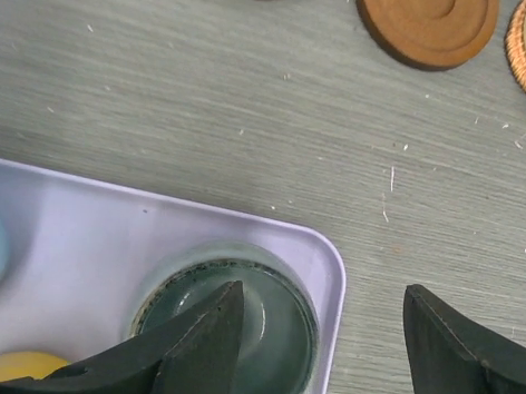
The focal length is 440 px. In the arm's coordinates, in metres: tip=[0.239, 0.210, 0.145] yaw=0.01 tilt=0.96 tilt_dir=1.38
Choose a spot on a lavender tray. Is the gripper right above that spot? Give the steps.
Lavender tray: pixel (87, 238)
Spot straight below the gripper: (296, 287)
Gap right in the image ≈ -0.104 m
Gap up in the image ≈ 0.026 m
Image right, in the arm's axes = (cos(yaw), sin(yaw)) = (cos(0.01), sin(0.01)) = (1.000, 0.010)
Image up, in the arm's axes = (-sin(yaw), cos(yaw)) = (-0.010, 1.000)
Move = gap right × image right + gap up × image up = -0.104 × (1.000, 0.010) + 0.026 × (-0.010, 1.000) = (-0.104, 0.025) m
Target = tip + move = (0.239, 0.210) + (-0.104, 0.025) = (0.135, 0.235) m
Length of the move = √((-0.104)² + 0.025²) = 0.107 m
Lined up (within 0.02 m)? 0.107 ≥ 0.02, so no
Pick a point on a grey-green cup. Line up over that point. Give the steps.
Grey-green cup: pixel (281, 336)
Spot straight below the gripper: (296, 287)
Gap right in the image ≈ -0.003 m
Gap up in the image ≈ -0.024 m
Image right, in the arm's axes = (cos(yaw), sin(yaw)) = (cos(0.01), sin(0.01)) = (1.000, 0.010)
Image up, in the arm's axes = (-sin(yaw), cos(yaw)) = (-0.010, 1.000)
Move = gap right × image right + gap up × image up = -0.003 × (1.000, 0.010) + (-0.024) × (-0.010, 1.000) = (-0.003, -0.024) m
Target = tip + move = (0.239, 0.210) + (-0.003, -0.024) = (0.236, 0.186) m
Length of the move = √((-0.003)² + (-0.024)²) = 0.024 m
Lined up before moving (within 0.02 m)? 0.024 ≥ 0.02, so no
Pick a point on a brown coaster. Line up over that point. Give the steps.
Brown coaster: pixel (429, 16)
Spot straight below the gripper: (296, 287)
Gap right in the image ≈ 0.110 m
Gap up in the image ≈ 0.185 m
Image right, in the arm's axes = (cos(yaw), sin(yaw)) = (cos(0.01), sin(0.01)) = (1.000, 0.010)
Image up, in the arm's axes = (-sin(yaw), cos(yaw)) = (-0.010, 1.000)
Move = gap right × image right + gap up × image up = 0.110 × (1.000, 0.010) + 0.185 × (-0.010, 1.000) = (0.108, 0.186) m
Target = tip + move = (0.239, 0.210) + (0.108, 0.186) = (0.347, 0.396) m
Length of the move = √(0.108² + 0.186²) = 0.215 m
Lined up before moving (within 0.02 m)? 0.215 ≥ 0.02, so no
